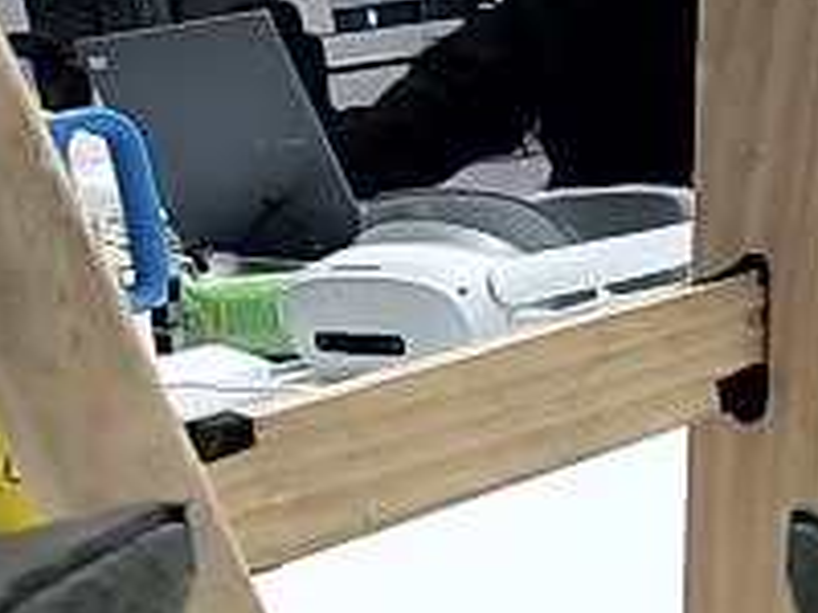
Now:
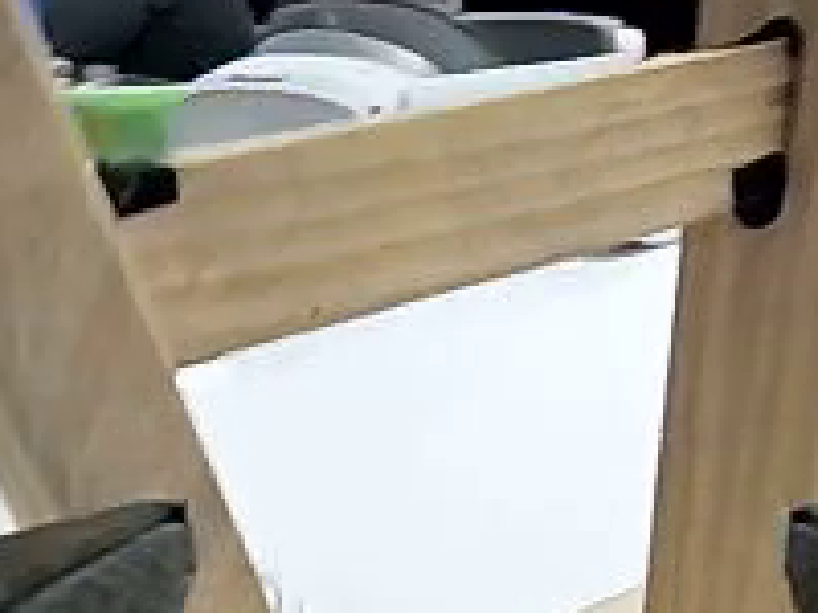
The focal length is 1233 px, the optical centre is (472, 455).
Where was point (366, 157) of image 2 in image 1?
[402, 397]
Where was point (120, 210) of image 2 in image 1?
[206, 457]
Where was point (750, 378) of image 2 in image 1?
[751, 550]
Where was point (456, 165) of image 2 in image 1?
[474, 397]
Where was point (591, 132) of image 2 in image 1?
[590, 362]
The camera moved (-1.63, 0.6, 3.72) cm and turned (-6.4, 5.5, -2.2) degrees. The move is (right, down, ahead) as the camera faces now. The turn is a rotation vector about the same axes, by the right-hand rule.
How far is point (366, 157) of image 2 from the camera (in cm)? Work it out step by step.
Match in image 1: (402, 397)
Lens distortion: small
With the camera's turn undone = (402, 397) rotated by (6.4, -5.5, 2.2) degrees = (286, 251)
Disparity in y = 251 - 157 = 94 px
Pixels from centre = 251 - 455 = -204 px
Depth = (focal length * move down - pixels from centre * move ahead) / disparity = (1233 * 0.6 - (-204) * 3.72) / 94 = (739.8 - (-758.88)) / 94 = 1498.68 / 94 = 15.9 cm
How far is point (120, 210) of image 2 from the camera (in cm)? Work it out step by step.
Match in image 1: (206, 457)
Lens distortion: small
With the camera's turn undone = (206, 457) rotated by (6.4, -5.5, 2.2) degrees = (80, 304)
Disparity in y = 304 - 210 = 94 px
Pixels from centre = 304 - 455 = -151 px
Depth = (focal length * move down - pixels from centre * move ahead) / disparity = (1233 * 0.6 - (-151) * 3.72) / 94 = (739.8 - (-561.72)) / 94 = 1301.52 / 94 = 13.8 cm
